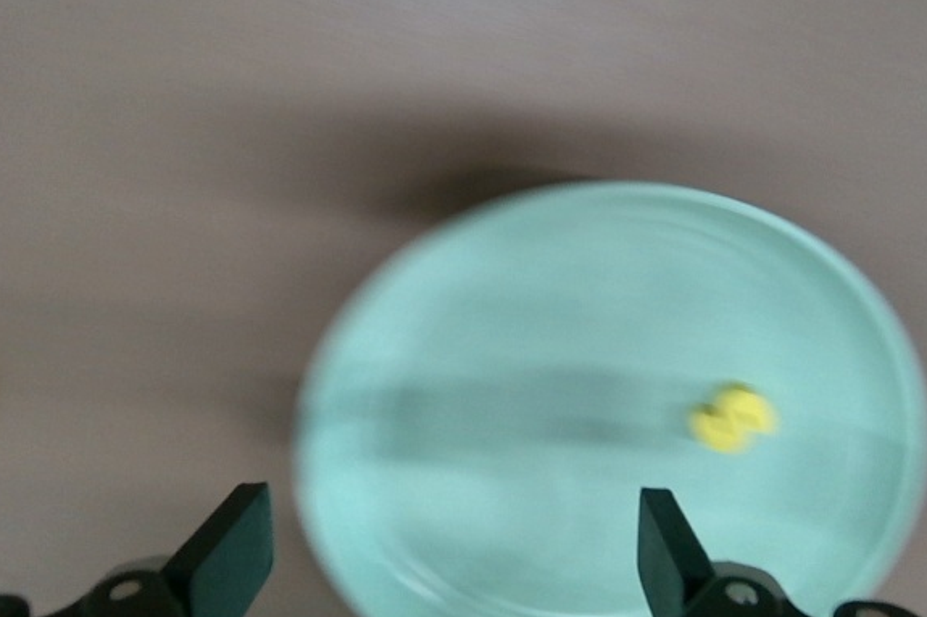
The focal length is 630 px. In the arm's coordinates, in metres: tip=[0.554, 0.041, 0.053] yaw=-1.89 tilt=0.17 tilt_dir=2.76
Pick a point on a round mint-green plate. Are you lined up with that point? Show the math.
Round mint-green plate: at (515, 379)
Going straight down, the gripper lands at: (470, 410)
Error right in the image: about 0.015 m
Error up in the image: about 0.011 m
Image right, in the arm's axes = (cos(yaw), sin(yaw)) = (cos(-1.89), sin(-1.89)) = (-0.314, -0.949)
Image up, in the arm's axes = (-sin(yaw), cos(yaw)) = (0.949, -0.314)
Move = error right * image right + error up * image up = 0.015 * (-0.314, -0.949) + 0.011 * (0.949, -0.314) = (0.006, -0.018) m
Goal = tip + move = (0.554, 0.041) + (0.006, -0.018) = (0.560, 0.023) m
Distance to move = sqrt(0.006^2 + (-0.018)^2) = 0.019 m
Lined up (within 0.02 m)? 0.019 < 0.02, so yes
